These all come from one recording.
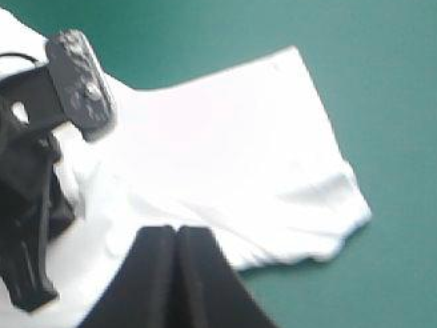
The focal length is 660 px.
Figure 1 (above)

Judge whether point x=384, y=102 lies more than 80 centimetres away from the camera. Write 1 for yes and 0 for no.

0

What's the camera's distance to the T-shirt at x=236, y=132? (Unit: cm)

51.5 centimetres

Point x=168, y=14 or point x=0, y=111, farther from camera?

point x=168, y=14

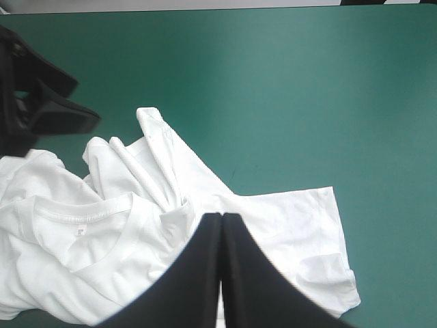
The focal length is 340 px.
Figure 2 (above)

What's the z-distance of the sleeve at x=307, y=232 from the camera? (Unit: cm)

44.7 centimetres

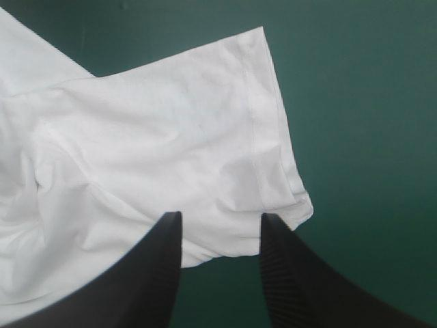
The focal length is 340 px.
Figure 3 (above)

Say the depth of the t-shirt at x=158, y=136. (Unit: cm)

27.1 centimetres

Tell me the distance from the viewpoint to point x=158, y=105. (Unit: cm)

27.1 centimetres

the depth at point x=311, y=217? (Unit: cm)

27.5 centimetres

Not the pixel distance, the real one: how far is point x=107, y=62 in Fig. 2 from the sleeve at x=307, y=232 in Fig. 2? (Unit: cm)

50.0 centimetres

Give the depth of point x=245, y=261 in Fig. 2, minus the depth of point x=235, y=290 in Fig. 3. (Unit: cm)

-19.4 centimetres

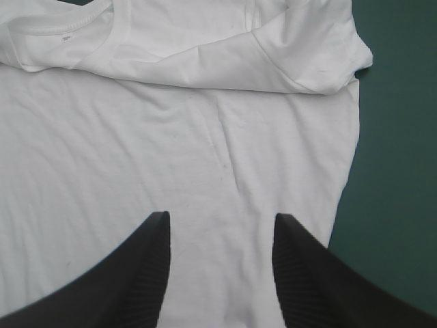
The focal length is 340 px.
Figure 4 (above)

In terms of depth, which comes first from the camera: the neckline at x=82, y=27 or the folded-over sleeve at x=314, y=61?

the folded-over sleeve

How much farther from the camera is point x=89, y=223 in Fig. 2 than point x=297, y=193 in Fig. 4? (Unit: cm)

12.2 centimetres

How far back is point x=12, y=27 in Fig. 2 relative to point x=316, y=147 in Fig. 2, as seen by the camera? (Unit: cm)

26.6 centimetres

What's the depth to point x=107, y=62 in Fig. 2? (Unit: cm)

67.9 centimetres

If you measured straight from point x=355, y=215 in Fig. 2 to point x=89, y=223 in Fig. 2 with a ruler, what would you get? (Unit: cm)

36.7 centimetres

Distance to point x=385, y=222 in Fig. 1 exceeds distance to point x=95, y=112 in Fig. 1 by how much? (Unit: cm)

11.7 centimetres

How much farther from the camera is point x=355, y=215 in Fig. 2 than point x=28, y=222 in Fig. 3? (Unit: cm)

19.0 centimetres

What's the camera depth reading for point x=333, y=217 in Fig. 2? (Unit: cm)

45.4 centimetres

